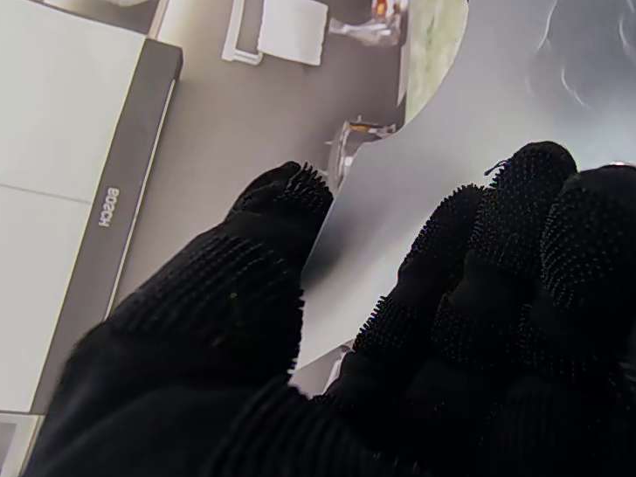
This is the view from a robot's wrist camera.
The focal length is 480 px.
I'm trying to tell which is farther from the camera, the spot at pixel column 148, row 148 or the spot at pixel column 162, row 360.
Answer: The spot at pixel column 148, row 148.
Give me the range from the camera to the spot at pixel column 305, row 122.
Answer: 69.2 cm.
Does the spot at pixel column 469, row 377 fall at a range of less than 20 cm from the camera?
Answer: Yep.
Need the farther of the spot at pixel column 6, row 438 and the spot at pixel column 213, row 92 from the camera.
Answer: The spot at pixel column 213, row 92.
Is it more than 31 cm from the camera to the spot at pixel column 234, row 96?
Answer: Yep.
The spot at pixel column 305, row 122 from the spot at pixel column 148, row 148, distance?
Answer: 20.3 cm.
